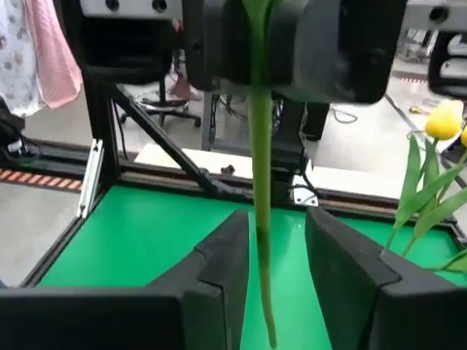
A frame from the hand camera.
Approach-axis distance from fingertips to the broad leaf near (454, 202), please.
22 centimeters.
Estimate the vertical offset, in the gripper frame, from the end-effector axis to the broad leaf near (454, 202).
Down by 10 centimeters.
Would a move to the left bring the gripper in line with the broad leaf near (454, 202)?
No.
